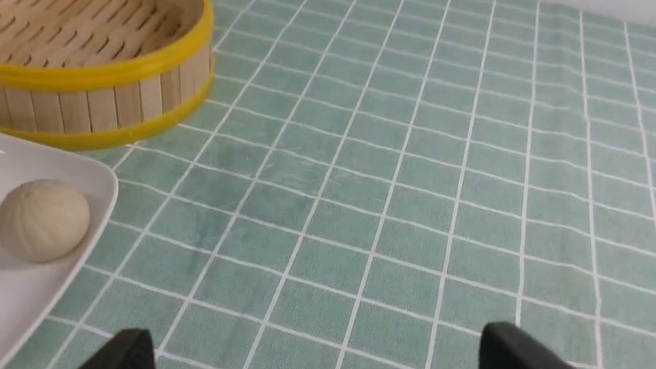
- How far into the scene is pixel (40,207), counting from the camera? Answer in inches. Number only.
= 14
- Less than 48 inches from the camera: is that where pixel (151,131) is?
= yes
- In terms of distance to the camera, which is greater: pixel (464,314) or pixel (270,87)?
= pixel (270,87)
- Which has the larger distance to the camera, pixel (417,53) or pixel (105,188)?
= pixel (417,53)
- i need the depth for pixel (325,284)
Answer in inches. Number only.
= 16
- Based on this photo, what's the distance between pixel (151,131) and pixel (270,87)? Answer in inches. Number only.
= 5
